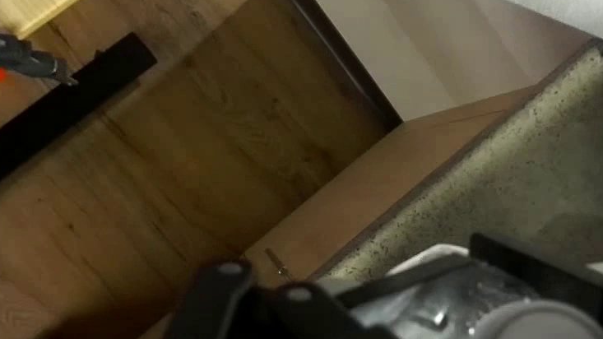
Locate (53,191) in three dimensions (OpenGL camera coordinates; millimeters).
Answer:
(-523, -48, -1344)

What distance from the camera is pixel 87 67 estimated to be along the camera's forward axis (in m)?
1.299

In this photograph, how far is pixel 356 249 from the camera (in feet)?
1.901

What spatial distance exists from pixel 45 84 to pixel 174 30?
29.0cm

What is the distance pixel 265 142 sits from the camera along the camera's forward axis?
1407 millimetres

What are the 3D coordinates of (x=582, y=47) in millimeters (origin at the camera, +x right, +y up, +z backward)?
(302, 132, -629)

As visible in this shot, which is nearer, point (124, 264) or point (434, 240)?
point (434, 240)

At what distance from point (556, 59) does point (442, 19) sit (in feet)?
0.755

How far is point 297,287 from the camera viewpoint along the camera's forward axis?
120 millimetres

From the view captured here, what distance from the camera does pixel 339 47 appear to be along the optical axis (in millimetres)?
1373

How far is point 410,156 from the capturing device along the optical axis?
0.828m

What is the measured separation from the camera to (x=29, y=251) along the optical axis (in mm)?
1337

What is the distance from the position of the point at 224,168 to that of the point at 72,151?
0.317 meters

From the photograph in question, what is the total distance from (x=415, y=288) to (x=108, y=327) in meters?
1.352

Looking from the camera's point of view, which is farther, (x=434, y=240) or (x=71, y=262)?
(x=71, y=262)

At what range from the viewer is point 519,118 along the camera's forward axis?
60.2 cm

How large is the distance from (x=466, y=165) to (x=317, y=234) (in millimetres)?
271

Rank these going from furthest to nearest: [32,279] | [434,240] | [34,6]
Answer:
[32,279] > [34,6] > [434,240]

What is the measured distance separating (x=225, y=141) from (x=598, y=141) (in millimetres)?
920

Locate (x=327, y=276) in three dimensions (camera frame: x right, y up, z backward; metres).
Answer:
(0.025, -0.103, -0.578)

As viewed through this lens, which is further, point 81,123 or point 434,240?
point 81,123

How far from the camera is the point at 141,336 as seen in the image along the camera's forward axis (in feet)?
4.112

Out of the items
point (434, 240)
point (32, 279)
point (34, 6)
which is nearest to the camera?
point (434, 240)
